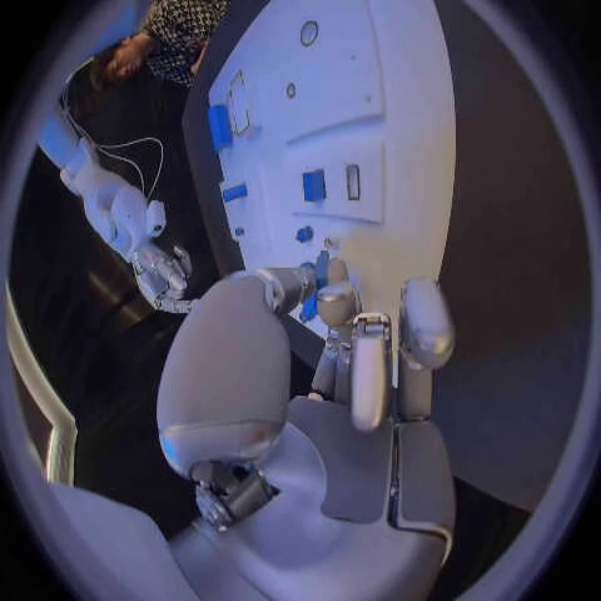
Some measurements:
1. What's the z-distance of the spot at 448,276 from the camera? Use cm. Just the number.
10.1
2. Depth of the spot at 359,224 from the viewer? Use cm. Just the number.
14.4
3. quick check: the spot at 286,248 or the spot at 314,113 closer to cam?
spot at 314,113
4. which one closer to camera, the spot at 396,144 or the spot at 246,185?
spot at 396,144
